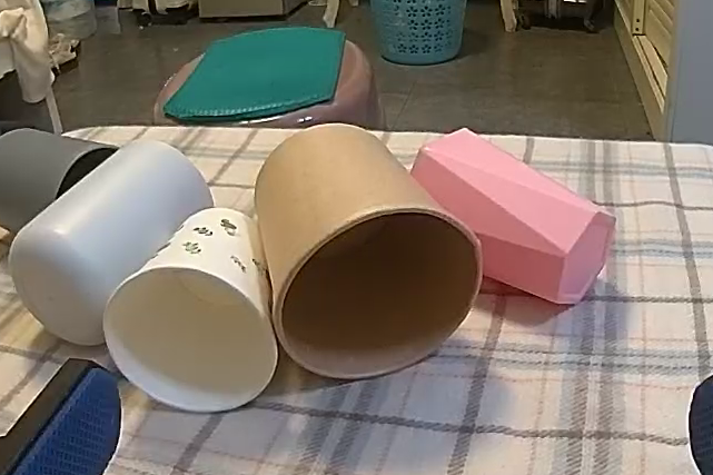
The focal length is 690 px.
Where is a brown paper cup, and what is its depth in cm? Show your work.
Position in the image: (369, 253)
Opposite edges: (259, 171), (434, 350)
Span in the image = √((434 - 259)² + (350 - 171)²) = 250 px
True span ≈ 11.4 cm
Distance = focal length × true span / span in the image = 690 × 11.4 / 250 = 31.5 cm
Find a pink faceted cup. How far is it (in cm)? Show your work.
Position in the image: (514, 230)
Opposite edges: (413, 163), (598, 275)
Span in the image = √((598 - 413)² + (275 - 163)²) = 216 px
True span ≈ 10.7 cm
Distance = focal length × true span / span in the image = 690 × 10.7 / 216 = 34.2 cm
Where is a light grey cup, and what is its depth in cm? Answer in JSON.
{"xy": [102, 236], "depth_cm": 29.7}
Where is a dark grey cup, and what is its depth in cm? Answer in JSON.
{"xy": [30, 175], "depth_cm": 35.3}
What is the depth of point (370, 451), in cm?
25.5
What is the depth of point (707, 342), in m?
0.296
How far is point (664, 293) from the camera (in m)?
0.332
